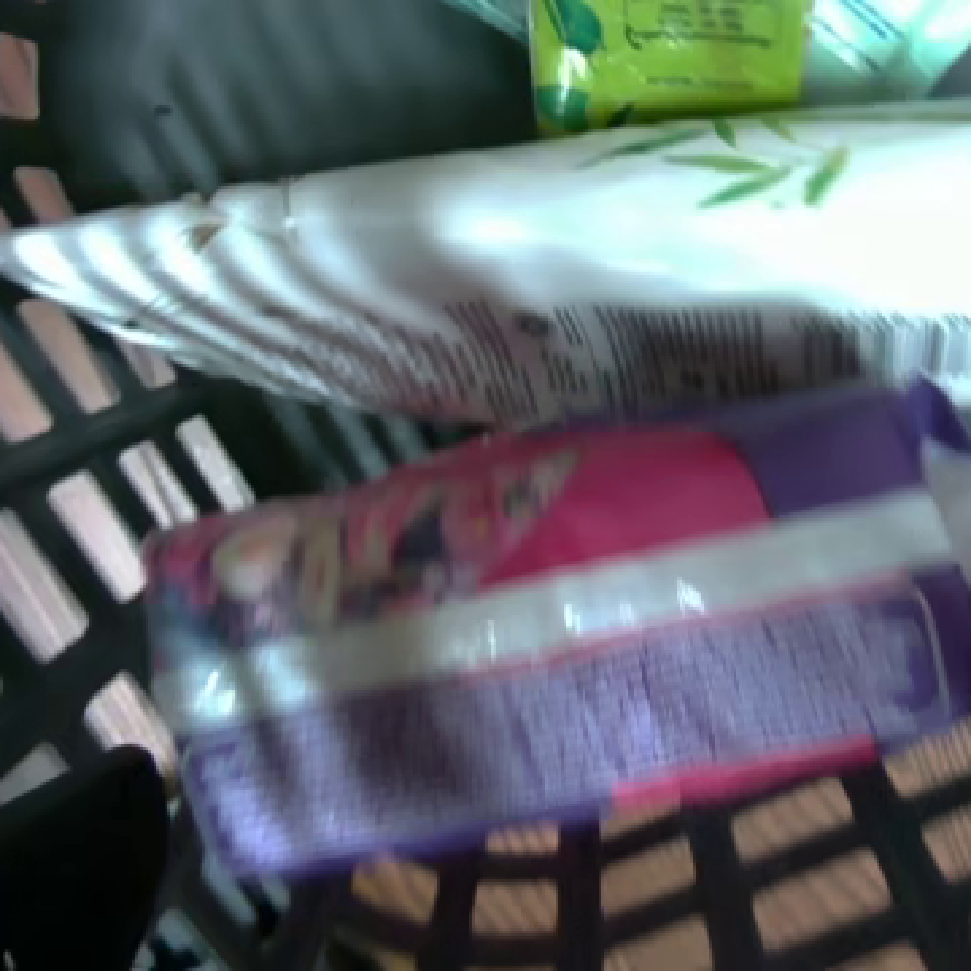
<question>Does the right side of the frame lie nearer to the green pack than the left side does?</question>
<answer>yes</answer>
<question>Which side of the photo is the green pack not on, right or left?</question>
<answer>left</answer>
